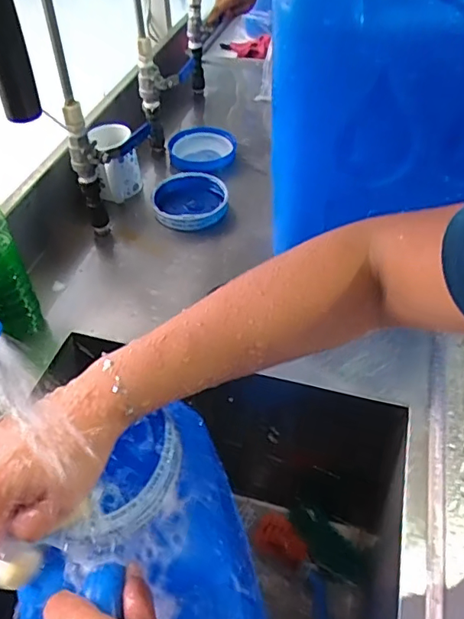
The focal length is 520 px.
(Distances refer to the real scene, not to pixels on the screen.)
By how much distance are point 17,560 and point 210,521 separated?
138mm

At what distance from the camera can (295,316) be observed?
341 mm

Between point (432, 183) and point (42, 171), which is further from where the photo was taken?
point (42, 171)

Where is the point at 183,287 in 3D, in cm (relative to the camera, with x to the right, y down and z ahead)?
(-6.9, -3.1, 73.2)

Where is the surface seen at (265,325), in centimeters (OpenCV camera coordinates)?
(2.2, 1.1, 34.4)

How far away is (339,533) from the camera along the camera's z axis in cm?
82.0

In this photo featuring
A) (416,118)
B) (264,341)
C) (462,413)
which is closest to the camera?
(264,341)

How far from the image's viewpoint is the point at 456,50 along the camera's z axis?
18.99 inches

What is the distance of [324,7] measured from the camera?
47.9 centimetres

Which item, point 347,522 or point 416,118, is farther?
point 347,522

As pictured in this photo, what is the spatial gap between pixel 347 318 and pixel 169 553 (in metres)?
0.207

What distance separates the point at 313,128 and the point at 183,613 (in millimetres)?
462

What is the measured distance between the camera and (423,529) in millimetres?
515

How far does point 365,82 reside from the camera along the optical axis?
508 mm

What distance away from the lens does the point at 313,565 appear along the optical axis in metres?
0.782

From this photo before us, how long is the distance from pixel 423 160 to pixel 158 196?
16.80 inches

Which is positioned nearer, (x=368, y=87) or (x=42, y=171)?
(x=368, y=87)

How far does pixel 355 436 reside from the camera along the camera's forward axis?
83.1 centimetres

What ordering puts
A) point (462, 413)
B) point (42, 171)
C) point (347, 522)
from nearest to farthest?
1. point (462, 413)
2. point (42, 171)
3. point (347, 522)

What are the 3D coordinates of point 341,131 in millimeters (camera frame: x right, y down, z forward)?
(114, -186, 543)

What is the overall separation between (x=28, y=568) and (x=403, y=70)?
0.530 meters

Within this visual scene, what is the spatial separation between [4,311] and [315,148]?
0.419m

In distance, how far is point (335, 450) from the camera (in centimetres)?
84.3
